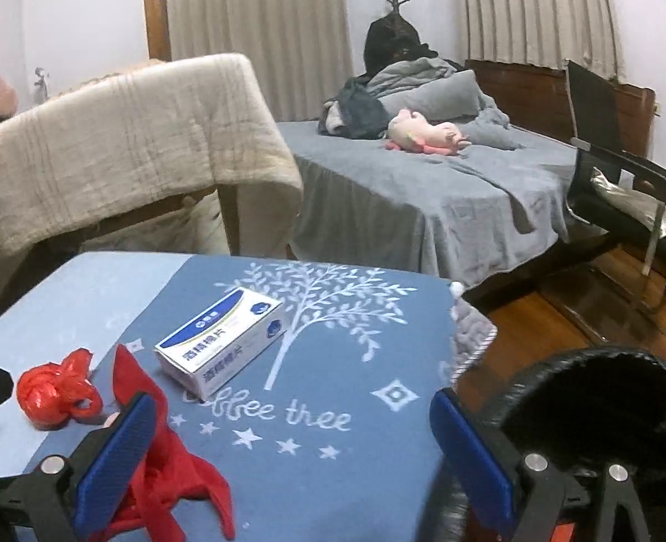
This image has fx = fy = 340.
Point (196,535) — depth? It's 14.0 cm away.
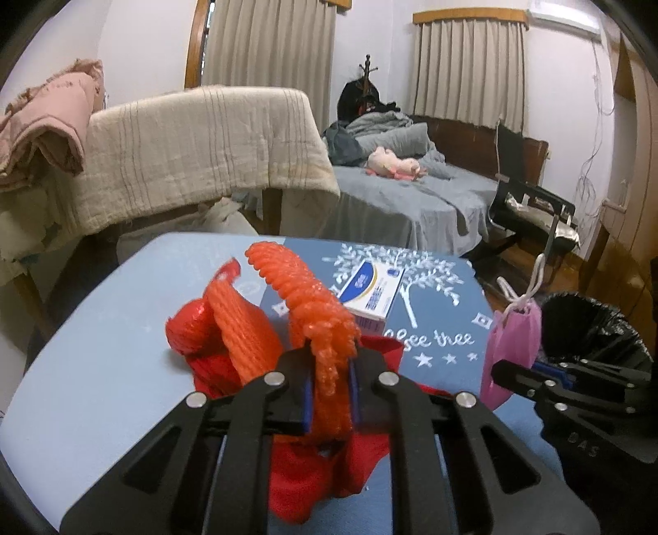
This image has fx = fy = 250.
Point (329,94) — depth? It's 244.3 cm away.
